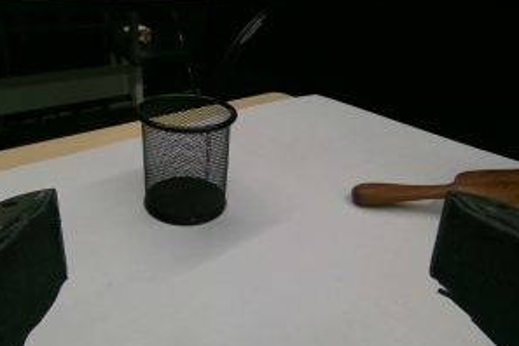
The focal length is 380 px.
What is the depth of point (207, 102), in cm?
36.9
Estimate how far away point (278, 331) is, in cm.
26.3
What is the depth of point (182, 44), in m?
2.174
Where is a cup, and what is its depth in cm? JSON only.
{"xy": [187, 158], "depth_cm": 32.0}
